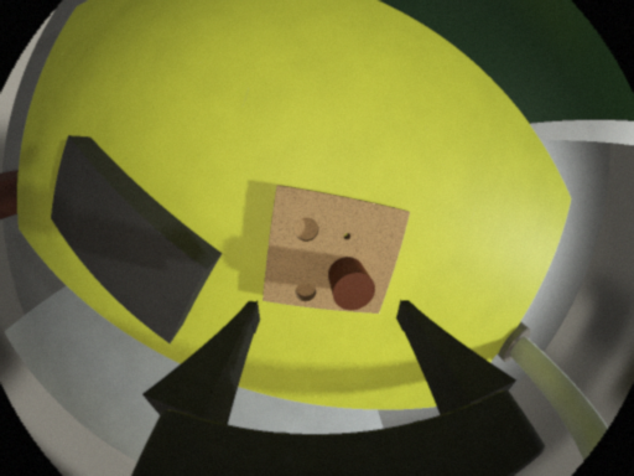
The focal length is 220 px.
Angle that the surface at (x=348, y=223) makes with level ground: 0°
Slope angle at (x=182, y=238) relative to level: 90°
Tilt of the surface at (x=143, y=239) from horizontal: 0°
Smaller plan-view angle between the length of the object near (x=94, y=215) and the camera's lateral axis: 38°
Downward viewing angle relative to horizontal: 74°
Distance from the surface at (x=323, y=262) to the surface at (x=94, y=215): 9 inches
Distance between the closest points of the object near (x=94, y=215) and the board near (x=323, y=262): 2 inches
